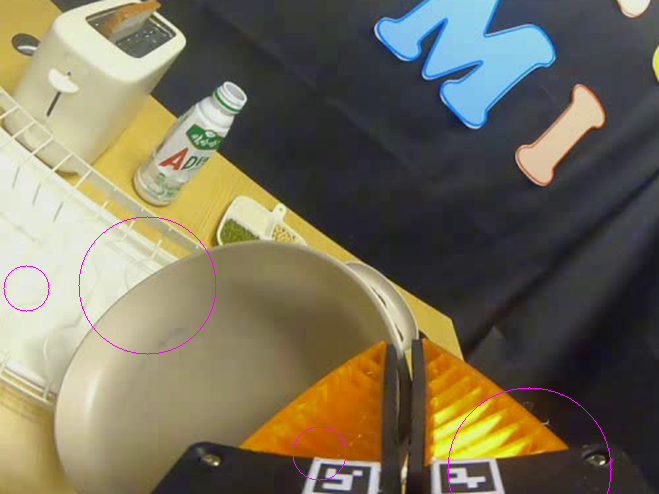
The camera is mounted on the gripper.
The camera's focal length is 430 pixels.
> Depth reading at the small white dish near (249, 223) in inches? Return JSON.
{"value_in": 25.6}
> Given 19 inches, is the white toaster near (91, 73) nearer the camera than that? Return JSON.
{"value": true}
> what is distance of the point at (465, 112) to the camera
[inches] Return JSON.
{"value_in": 34.0}
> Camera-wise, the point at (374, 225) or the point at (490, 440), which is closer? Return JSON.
{"value": "point at (490, 440)"}
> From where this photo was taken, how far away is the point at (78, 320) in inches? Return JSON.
{"value_in": 13.0}
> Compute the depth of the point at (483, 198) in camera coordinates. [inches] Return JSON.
{"value_in": 40.2}
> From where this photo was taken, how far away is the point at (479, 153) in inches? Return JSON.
{"value_in": 36.8}
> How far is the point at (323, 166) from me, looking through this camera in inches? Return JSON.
{"value_in": 36.1}
